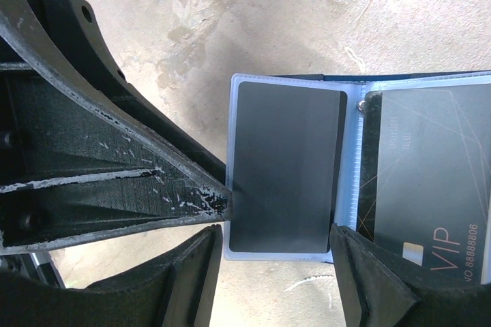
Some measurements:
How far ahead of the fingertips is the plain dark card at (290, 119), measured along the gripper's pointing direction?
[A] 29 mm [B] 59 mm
[A]
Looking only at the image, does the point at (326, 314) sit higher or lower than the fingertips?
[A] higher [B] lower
[B]
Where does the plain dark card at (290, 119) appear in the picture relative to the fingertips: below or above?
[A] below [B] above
[B]
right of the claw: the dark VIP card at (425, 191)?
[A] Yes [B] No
[A]
